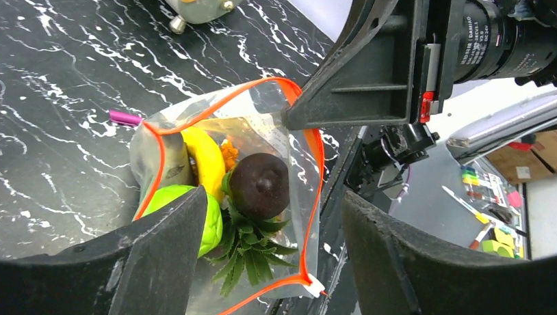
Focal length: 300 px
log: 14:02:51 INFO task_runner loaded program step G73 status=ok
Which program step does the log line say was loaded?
G73
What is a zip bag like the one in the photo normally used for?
Storing or carrying things
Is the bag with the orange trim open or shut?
Open
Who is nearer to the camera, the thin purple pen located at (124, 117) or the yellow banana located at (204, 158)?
The yellow banana.
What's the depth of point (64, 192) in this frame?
Around 0.338 m.
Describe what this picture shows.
Black robot grippers reach around an open clear bag with orange trim that holds colourful fruit on a dark marbled surface.
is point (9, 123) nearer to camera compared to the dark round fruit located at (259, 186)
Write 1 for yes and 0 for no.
0
